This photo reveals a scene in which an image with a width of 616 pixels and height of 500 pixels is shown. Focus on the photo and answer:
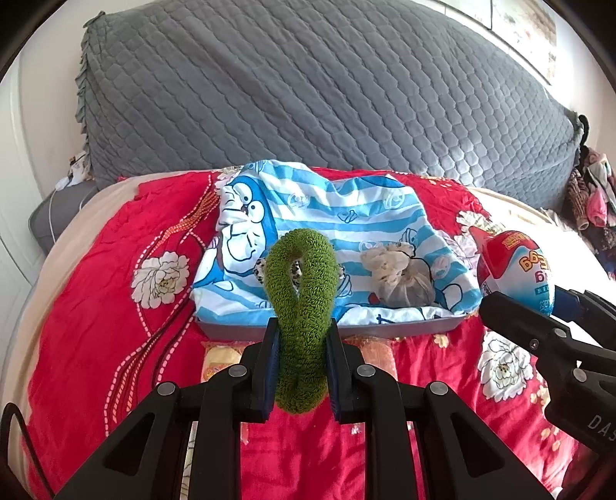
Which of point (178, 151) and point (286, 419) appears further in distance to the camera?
point (178, 151)

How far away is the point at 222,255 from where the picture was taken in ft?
0.914

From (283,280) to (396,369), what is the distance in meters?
0.177

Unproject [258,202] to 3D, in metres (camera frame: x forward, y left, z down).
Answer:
(0.348, 0.070, -0.093)

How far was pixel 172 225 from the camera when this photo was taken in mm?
344

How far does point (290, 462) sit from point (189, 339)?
16.7cm

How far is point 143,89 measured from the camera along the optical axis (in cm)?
37.6

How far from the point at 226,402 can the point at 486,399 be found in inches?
11.22

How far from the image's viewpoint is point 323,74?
43.2 cm

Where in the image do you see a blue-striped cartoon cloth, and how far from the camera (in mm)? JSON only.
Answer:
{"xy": [346, 215], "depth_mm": 362}

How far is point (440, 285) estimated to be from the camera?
25.9 cm

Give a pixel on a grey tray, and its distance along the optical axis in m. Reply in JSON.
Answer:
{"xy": [423, 329], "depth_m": 0.235}

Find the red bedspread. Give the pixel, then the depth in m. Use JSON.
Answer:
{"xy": [114, 307], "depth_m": 0.232}

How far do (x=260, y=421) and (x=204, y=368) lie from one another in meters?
0.159

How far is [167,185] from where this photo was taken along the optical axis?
1.370 feet

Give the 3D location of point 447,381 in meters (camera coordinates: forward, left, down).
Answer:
(0.201, -0.156, 0.129)

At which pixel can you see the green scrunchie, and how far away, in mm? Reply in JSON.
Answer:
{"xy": [300, 303], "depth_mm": 109}

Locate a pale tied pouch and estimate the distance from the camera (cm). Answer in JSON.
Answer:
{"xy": [400, 278], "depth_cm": 26.2}

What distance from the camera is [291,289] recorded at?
0.118m

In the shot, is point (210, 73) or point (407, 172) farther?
point (407, 172)

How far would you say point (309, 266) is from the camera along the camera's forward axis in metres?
0.117

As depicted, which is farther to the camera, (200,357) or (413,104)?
(413,104)
